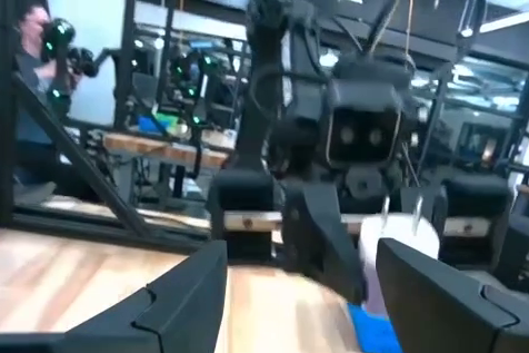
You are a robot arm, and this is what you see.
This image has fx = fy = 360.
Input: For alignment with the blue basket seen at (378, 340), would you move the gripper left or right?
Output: right
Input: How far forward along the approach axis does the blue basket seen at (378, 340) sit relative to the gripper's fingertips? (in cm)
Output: about 25 cm
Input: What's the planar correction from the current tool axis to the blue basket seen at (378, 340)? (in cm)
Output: right: 11 cm and down: 26 cm
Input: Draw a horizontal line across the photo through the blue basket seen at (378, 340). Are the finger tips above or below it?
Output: above
